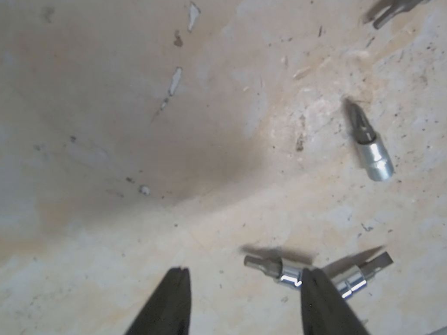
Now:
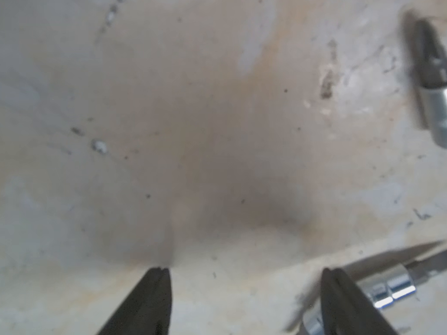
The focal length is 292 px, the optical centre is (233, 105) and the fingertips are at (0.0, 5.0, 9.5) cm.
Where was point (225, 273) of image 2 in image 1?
[229, 284]
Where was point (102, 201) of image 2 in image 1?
[141, 231]
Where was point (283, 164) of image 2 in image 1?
[272, 196]
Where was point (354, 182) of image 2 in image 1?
[320, 206]
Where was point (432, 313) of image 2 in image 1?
[382, 305]
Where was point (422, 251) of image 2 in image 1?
[369, 255]
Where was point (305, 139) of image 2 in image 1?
[287, 178]
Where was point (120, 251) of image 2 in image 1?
[149, 271]
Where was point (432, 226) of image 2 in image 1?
[374, 235]
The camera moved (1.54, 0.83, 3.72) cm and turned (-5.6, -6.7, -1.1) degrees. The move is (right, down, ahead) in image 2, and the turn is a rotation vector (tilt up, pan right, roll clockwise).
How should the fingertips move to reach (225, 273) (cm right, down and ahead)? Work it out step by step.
In image 1: (229, 284)
Lens distortion: small
With the camera's turn undone = (229, 284) rotated by (5.6, 6.7, 1.1) degrees = (260, 248)
Shift in x = 260 - 225 = 35 px
Pixels from centre = 260 - 233 = 27 px
Depth = (focal length · move right - pixels from centre · move ahead) / shift = (292 · 1.54 - 27 · 3.72) / 35 = (449.68 - 100.44) / 35 = 349.24 / 35 = 10.0 cm
Right of the camera ≈ -0.3 cm
Down from the camera ≈ 5.4 cm
From the fingertips = (right, down, depth) - fingertips = (-0.3, 5.4, 10.0) - (0.0, 5.0, 9.5) = (-0.3, 0.4, 0.5) cm
Between the fingers? yes
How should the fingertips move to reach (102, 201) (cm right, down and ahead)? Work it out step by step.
In image 1: (141, 231)
Lens distortion: small
With the camera's turn undone = (141, 231) rotated by (5.6, 6.7, 1.1) degrees = (178, 194)
Shift in x = 178 - 102 = 76 px
Pixels from centre = 178 - 233 = -55 px
Depth = (focal length · move right - pixels from centre · move ahead) / shift = (292 · 1.54 - (-55) · 3.72) / 76 = (449.68 - (-204.6)) / 76 = 654.28 / 76 = 8.6 cm
Right of the camera = (x - centre x) · depth / focal length = (102 - 233) · 8.6 / 292 = -3.9 cm
Down from the camera = (y - centre y) · depth / focal length = (201 - 105) · 8.6 / 292 = 2.8 cm
From the fingertips = (right, down, depth) - fingertips = (-3.9, 2.8, 8.6) - (0.0, 5.0, 9.5) = (-3.9, -2.2, -0.9) cm
Between the fingers? no
